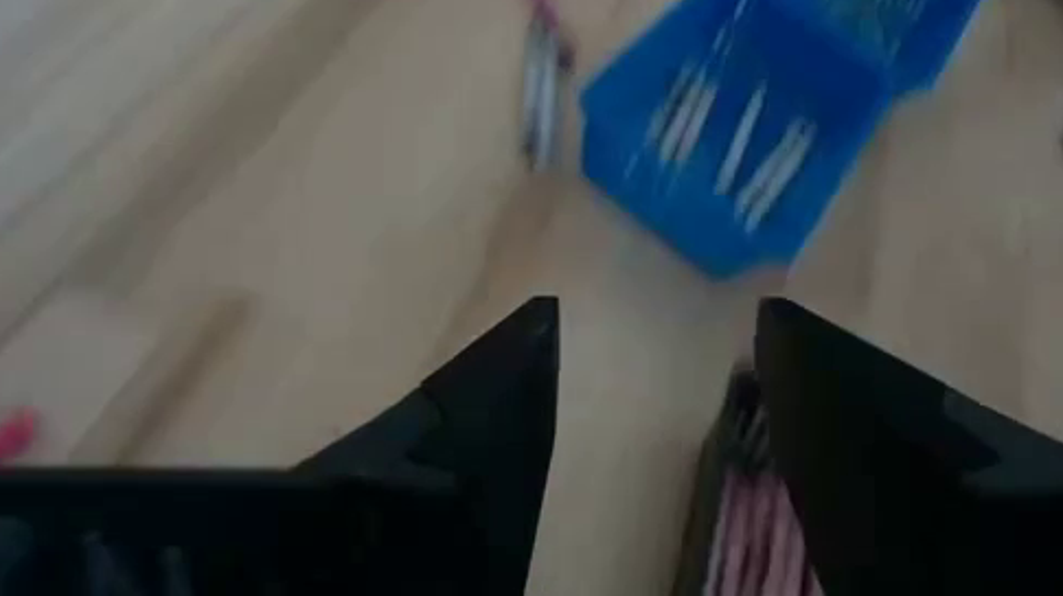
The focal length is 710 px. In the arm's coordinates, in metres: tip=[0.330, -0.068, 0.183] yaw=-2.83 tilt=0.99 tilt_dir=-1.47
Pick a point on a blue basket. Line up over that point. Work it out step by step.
Blue basket: pixel (776, 51)
Where the gripper would land: (469, 546)
Gap right in the picture ≈ 0.138 m
Gap up in the picture ≈ 0.253 m
Picture right, in the arm's axes = (cos(yaw), sin(yaw)) = (cos(-2.83), sin(-2.83)) = (-0.952, -0.307)
Picture up, in the arm's axes = (-sin(yaw), cos(yaw)) = (0.307, -0.952)
Move = gap right * picture right + gap up * picture up = 0.138 * (-0.952, -0.307) + 0.253 * (0.307, -0.952) = (-0.054, -0.283) m
Target = tip + move = (0.330, -0.068) + (-0.054, -0.283) = (0.276, -0.351) m
Length of the move = sqrt((-0.054)^2 + (-0.283)^2) = 0.288 m
Lined up before moving (within 0.02 m)? 0.288 >= 0.02, so no
